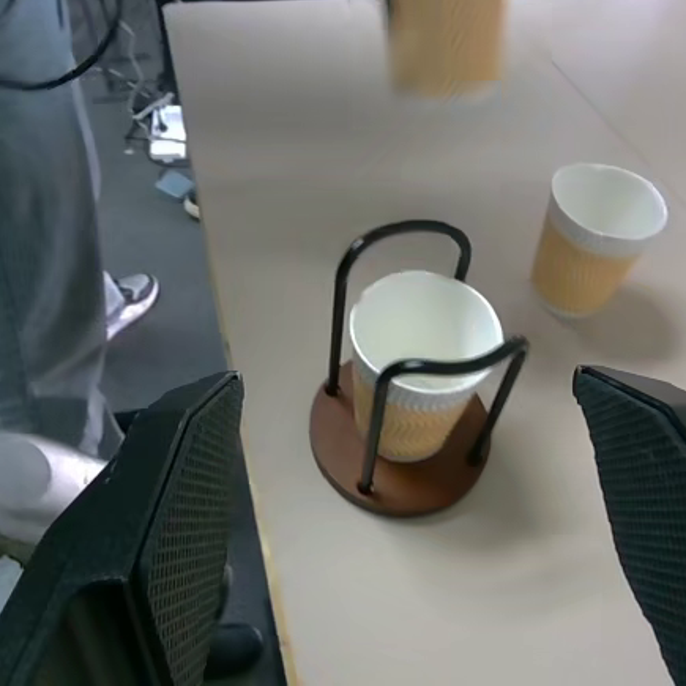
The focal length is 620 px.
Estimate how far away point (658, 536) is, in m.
0.079
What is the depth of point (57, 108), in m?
0.614
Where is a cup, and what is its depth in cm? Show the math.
Position in the image: (607, 212)
Edge pixels: (584, 316), (617, 168)
Size in the image = √((617 - 584)² + (316 - 168)²) = 152 px
Real size ≈ 9.8 cm
Depth = focal length · real size / size in the image = 620 · 9.8 / 152 = 40.0 cm
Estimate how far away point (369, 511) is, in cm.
32.6
